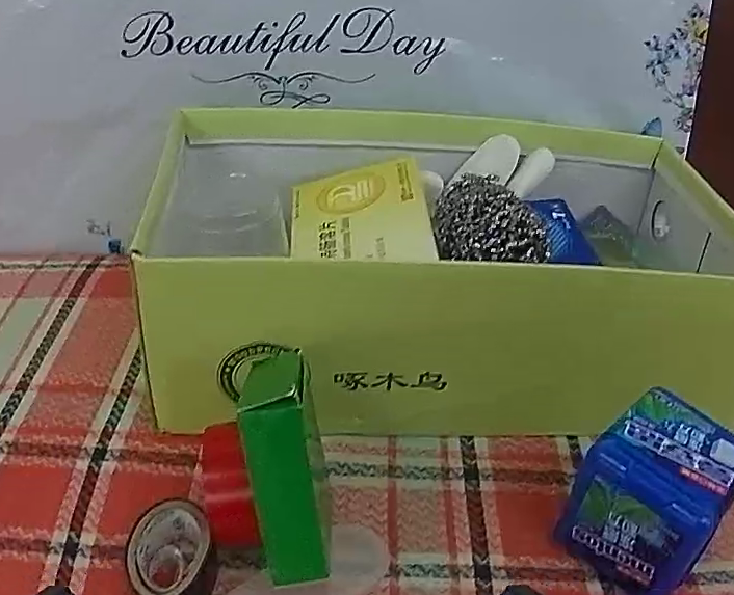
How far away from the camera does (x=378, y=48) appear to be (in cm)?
40.4

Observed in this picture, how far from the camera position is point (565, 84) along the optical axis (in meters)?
0.417

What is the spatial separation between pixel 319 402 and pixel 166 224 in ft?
0.325

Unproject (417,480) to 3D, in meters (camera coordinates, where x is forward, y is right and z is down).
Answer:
(0.307, 0.021, 0.074)

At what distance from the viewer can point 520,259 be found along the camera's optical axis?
31.0 cm

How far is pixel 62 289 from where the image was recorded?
1.341 feet

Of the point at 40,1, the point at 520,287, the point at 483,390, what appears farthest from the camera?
the point at 40,1

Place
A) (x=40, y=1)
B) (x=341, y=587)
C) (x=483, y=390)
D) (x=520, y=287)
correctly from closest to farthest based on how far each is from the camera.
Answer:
(x=341, y=587), (x=520, y=287), (x=483, y=390), (x=40, y=1)

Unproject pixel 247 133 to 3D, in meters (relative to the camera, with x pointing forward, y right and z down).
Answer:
(0.406, -0.062, -0.089)

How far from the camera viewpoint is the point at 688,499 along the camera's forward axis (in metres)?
0.241

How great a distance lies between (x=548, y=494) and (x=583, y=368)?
0.179ft

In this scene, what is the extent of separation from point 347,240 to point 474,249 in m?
0.061

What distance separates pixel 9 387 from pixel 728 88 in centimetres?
43.1

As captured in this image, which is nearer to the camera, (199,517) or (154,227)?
(199,517)

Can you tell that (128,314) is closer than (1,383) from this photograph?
No

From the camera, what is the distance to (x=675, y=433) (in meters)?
0.267

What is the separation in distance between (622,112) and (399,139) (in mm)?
132

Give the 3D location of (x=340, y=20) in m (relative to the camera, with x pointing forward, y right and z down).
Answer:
(0.395, -0.011, -0.149)

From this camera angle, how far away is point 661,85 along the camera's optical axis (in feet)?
1.366

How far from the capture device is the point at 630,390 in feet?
1.064

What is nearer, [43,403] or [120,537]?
[120,537]

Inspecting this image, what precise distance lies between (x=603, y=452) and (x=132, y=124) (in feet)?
1.014

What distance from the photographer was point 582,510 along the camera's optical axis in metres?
0.270
